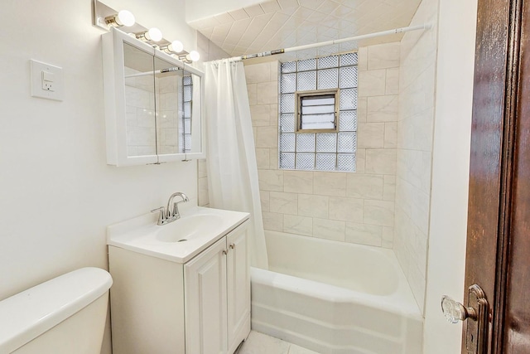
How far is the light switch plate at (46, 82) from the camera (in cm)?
95.9
